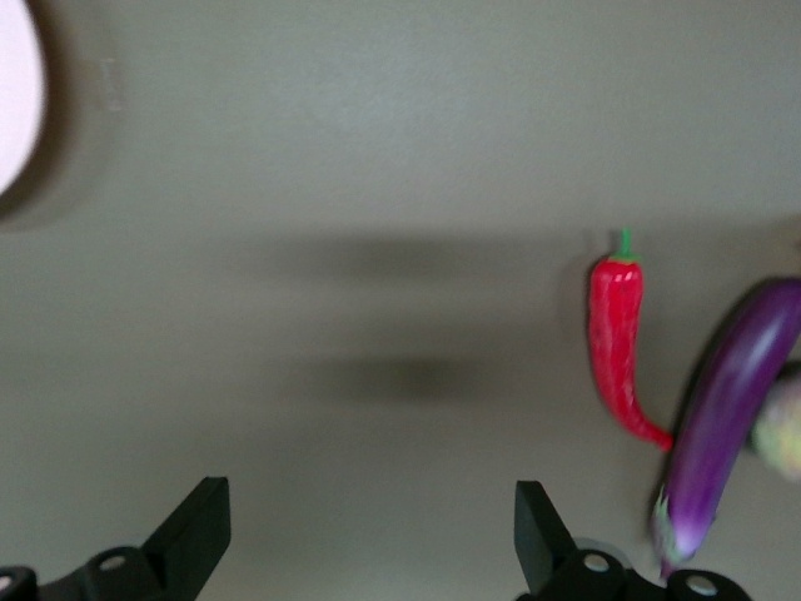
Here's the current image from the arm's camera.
After turning this image a quarter turn counterclockwise, is the purple eggplant below or above the red chili at x=616, y=281?
above
Suppose this photo were printed on window glass so it reads correctly from indoors. Seen from indoors, is the red chili at x=616, y=281 to the right or left of the purple eggplant?
left
